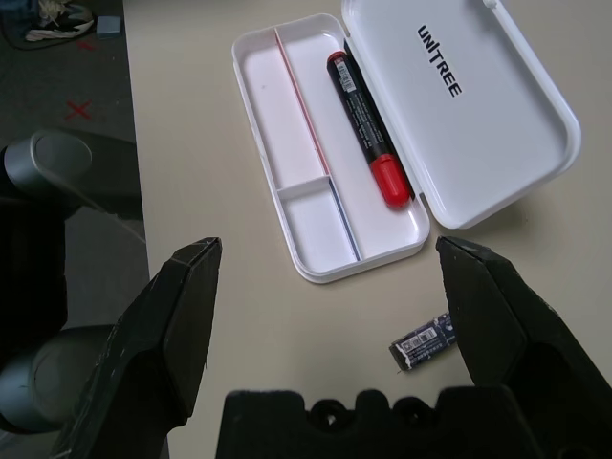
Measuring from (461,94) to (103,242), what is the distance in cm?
107.9

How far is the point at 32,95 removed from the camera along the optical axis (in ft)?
3.972

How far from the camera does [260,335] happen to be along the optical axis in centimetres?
22.6

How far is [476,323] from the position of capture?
9.4 centimetres

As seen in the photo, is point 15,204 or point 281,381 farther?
point 15,204

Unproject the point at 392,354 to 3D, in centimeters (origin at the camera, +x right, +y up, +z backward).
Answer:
(5.4, -7.3, -21.9)

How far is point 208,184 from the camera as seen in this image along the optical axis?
26.1 cm

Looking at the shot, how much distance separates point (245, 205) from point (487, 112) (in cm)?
15.4

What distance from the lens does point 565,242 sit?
0.235 m

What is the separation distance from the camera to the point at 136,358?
0.071 meters

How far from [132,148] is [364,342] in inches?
15.84

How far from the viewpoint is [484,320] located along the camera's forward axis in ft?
0.297

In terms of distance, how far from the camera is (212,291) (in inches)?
4.40

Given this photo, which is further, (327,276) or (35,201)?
(35,201)

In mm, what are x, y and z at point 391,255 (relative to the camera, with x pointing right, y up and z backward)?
(55, -16, -230)

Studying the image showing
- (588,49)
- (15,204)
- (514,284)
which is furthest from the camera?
(15,204)

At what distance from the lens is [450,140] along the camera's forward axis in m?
0.221

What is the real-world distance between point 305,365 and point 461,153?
152 millimetres

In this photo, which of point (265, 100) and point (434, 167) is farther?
point (265, 100)

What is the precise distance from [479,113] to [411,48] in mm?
69

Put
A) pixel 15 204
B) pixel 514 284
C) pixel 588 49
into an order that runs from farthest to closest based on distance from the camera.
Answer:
pixel 15 204
pixel 588 49
pixel 514 284

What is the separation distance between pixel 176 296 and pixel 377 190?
18.7cm

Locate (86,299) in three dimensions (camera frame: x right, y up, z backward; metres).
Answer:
(-0.580, -0.192, -1.012)
